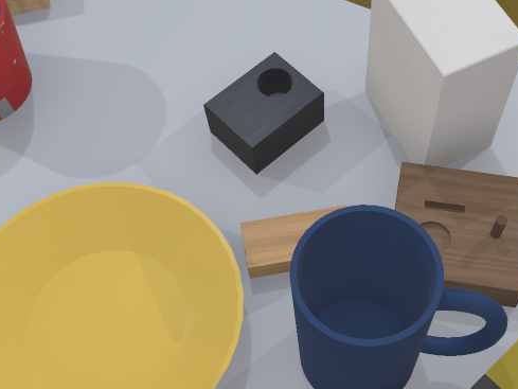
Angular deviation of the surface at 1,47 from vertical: 8 degrees
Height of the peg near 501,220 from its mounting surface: 17 millimeters
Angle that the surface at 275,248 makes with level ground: 0 degrees
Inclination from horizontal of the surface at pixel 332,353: 90 degrees
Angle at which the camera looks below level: 60 degrees
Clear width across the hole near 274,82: 23 millimeters
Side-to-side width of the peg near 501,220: 6 millimeters
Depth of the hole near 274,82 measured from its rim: 15 millimeters
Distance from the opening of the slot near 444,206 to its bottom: 6 millimeters
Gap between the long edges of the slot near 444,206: 5 millimeters
